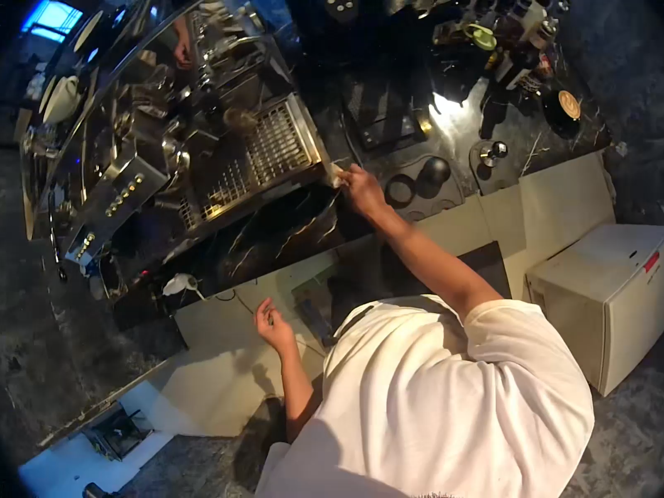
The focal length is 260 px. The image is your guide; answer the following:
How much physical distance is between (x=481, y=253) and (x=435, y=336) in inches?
53.53

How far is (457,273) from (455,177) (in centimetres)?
29.5

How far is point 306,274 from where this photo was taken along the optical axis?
162.3 centimetres

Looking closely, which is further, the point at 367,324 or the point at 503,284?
the point at 503,284

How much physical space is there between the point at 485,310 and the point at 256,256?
565 millimetres

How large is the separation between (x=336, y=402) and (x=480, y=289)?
28.0 centimetres

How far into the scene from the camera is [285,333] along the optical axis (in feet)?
1.713

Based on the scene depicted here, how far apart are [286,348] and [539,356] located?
459 millimetres

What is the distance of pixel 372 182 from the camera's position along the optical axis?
20.91 inches

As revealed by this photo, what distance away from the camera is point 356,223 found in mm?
609

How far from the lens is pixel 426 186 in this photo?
1.849ft

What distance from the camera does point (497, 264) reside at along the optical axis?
4.533 ft

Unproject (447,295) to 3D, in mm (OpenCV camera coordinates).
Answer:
(192, 77, 390)

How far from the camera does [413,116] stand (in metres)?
0.558

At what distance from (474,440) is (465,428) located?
16mm

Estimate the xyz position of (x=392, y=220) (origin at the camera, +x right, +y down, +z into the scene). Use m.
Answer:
(0.116, -0.054, 0.484)

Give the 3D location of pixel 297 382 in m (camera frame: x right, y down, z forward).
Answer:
(-0.075, 0.282, 0.488)

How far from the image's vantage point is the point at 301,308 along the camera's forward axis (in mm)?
1686

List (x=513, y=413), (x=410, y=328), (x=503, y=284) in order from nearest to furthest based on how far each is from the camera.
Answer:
(x=513, y=413)
(x=410, y=328)
(x=503, y=284)

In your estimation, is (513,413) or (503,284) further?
(503,284)

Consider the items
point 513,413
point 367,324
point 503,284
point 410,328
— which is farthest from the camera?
point 503,284

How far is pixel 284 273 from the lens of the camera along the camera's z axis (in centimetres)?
166.2
